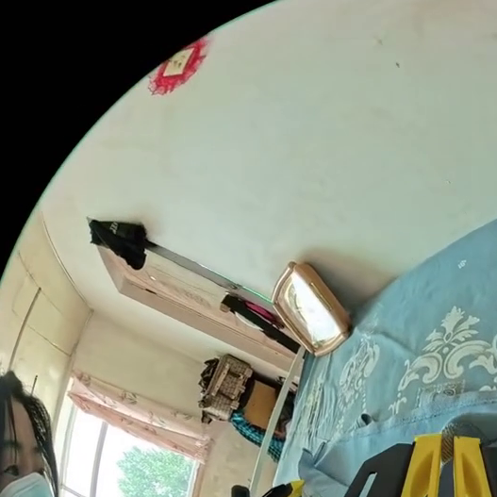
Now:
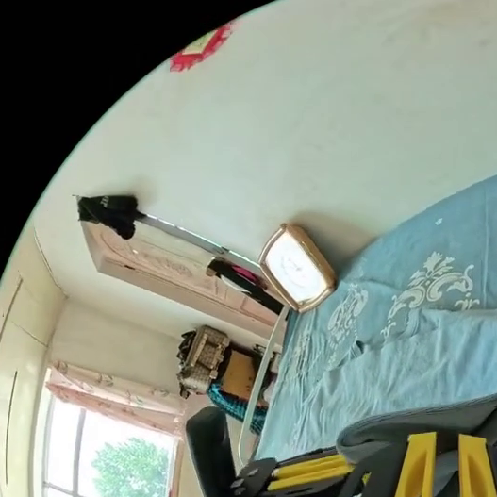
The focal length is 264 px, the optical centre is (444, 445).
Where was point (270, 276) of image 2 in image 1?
[283, 316]
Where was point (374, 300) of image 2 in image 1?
[386, 360]
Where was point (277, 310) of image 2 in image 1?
[294, 349]
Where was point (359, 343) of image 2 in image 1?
[365, 417]
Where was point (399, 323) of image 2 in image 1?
[409, 401]
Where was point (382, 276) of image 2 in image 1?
[395, 331]
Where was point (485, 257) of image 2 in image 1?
out of view
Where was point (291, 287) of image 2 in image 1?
[306, 328]
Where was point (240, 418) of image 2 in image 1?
[262, 448]
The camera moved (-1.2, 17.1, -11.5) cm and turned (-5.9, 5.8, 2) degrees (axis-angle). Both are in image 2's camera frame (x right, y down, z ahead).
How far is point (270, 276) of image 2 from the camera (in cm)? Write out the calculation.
Match in image 1: (283, 316)
Lens distortion: too large to triangulate
Depth by eye ~ 105.5 cm
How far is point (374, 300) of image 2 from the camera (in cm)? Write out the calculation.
Match in image 1: (386, 360)
Lens distortion: too large to triangulate
Depth by eye ~ 74.1 cm
